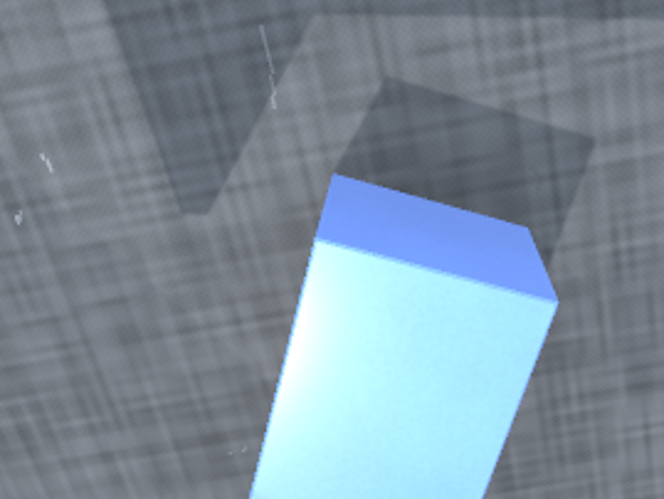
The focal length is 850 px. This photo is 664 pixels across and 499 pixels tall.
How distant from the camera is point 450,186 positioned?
0.492ft

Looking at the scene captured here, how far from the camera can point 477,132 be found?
146mm

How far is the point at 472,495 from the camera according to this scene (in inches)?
5.17

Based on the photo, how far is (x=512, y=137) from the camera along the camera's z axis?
0.479 ft

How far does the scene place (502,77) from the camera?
143 millimetres
